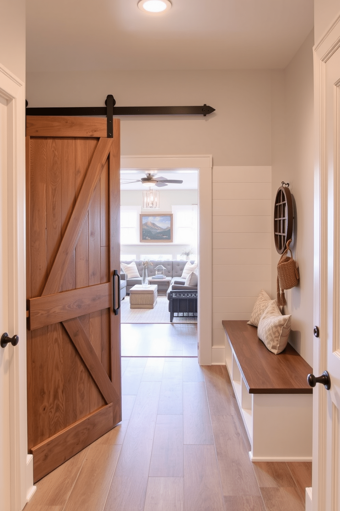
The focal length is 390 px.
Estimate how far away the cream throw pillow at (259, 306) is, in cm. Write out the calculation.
Edges: (266, 293), (250, 324)
Physical size: about 33.5 cm
Apparent size = sqrt((266 - 250)^2 + (324 - 293)^2) = 35 px
Depth = focal length * physical size / apparent size = 390 * 33.5 / 35 = 373.3 cm
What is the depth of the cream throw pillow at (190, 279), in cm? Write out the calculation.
Edges: (192, 272), (192, 286)
Physical size: about 24.4 cm
Apparent size = 286 - 272 = 14 px
Depth = focal length * physical size / apparent size = 390 * 24.4 / 14 = 679.7 cm
